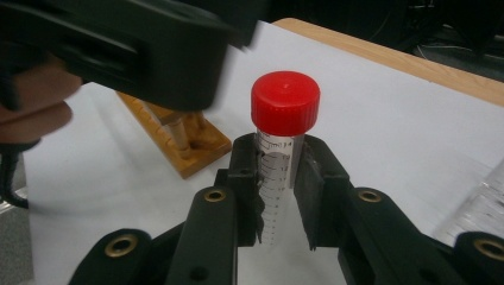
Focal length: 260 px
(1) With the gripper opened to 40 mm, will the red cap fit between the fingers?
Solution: Yes
